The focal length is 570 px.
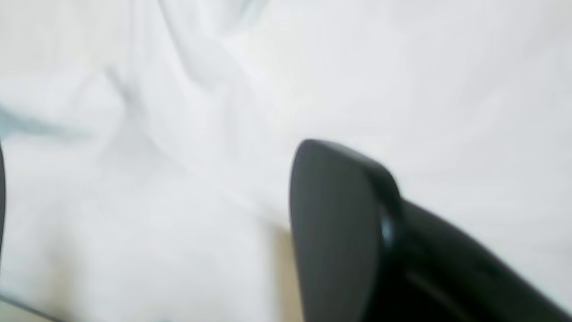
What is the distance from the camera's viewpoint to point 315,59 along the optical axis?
0.692 ft

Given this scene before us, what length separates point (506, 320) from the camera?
6.7 cm

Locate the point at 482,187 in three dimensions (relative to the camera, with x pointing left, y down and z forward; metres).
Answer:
(-0.052, 0.008, 0.178)

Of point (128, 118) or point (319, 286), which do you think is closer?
point (319, 286)

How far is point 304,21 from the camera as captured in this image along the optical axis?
0.717 feet

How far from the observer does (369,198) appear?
8.6cm

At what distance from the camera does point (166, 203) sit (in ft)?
0.677

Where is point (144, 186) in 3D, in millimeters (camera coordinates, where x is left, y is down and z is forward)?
(53, 9, 212)

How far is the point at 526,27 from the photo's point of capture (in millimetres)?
193

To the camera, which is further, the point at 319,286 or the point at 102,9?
the point at 102,9

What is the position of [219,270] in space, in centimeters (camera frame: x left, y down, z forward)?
(2.2, 3.7, 19.1)

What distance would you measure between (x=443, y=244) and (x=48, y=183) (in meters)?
0.189

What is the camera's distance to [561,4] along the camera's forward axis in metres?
0.193

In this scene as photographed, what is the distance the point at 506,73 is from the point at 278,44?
0.240 feet

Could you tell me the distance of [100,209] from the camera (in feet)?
0.702

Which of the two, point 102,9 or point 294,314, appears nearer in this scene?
point 294,314

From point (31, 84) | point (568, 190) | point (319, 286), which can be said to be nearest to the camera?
point (319, 286)

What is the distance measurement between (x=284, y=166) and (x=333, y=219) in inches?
4.05

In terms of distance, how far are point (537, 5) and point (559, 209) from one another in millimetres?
63

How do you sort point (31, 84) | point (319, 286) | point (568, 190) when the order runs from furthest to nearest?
point (31, 84) → point (568, 190) → point (319, 286)

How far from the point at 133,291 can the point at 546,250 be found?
0.125 meters

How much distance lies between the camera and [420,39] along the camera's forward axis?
202 millimetres

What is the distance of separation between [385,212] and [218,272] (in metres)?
0.117
